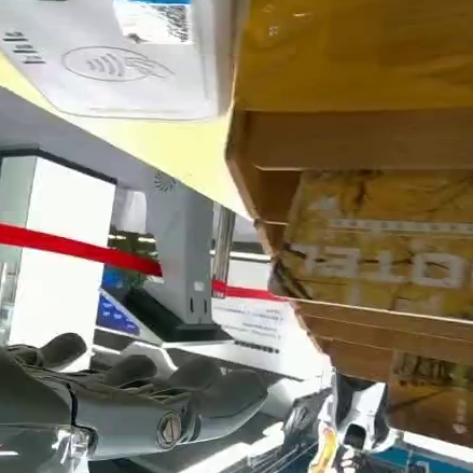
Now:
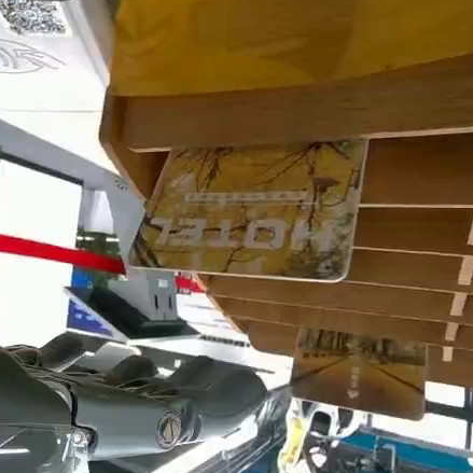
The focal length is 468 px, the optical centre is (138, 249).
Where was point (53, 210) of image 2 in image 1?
[87, 208]
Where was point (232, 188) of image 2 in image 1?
[386, 215]
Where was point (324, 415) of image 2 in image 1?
[359, 428]
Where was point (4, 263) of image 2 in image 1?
[38, 259]
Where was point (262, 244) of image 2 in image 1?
[435, 281]
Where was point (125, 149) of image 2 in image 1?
[251, 166]
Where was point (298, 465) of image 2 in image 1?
out of view
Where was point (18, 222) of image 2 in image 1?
[53, 219]
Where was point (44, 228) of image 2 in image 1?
[77, 226]
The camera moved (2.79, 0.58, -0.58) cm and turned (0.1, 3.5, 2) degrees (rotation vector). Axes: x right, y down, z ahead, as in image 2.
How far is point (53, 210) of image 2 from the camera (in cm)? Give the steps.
In image 1: (87, 208)
Lens distortion: small
Corrected for the turn = (87, 208) rotated by (-0.1, -3.5, -2) degrees = (56, 211)
Parallax in x = 56 - 53 = 3 px, too small to triangulate
Depth by eye ≈ 399.4 cm
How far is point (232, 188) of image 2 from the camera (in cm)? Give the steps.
In image 1: (386, 215)
Lens distortion: small
Corrected for the turn = (386, 215) rotated by (-0.1, -3.5, -2) degrees = (349, 209)
Parallax in x = 349 - 232 = 117 px
Pixels from centre = 349 - 138 = 211 px
Depth = (focal length × move right - pixels from centre × move ahead) / parallax = (468 × 2.79 - 211 × (-0.58)) / 117 = (1305.72 - (-122.38)) / 117 = 1428.1 / 117 = 12.2 cm
